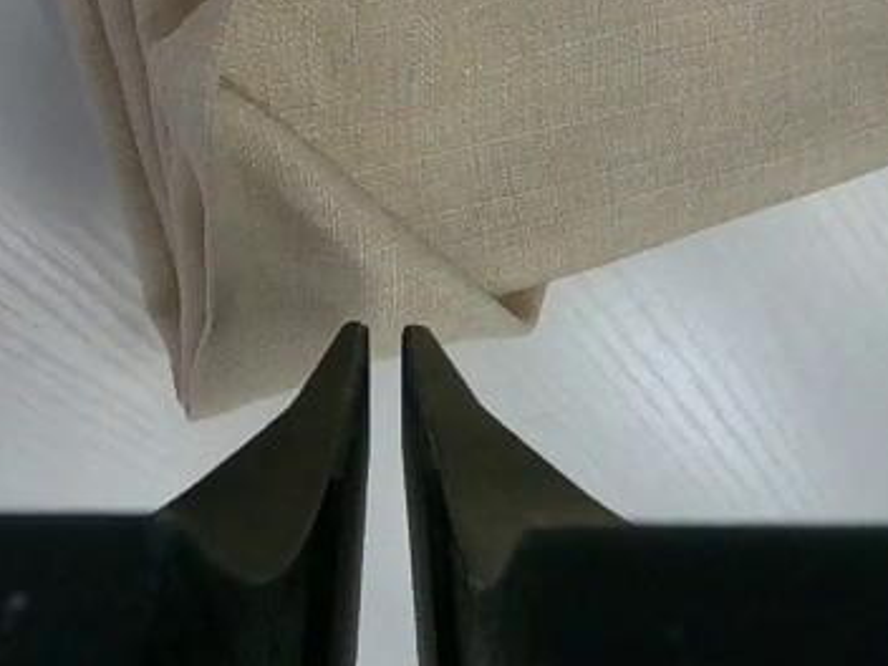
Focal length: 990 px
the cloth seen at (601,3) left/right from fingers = right 0.04 meters
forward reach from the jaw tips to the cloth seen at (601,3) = 0.07 meters
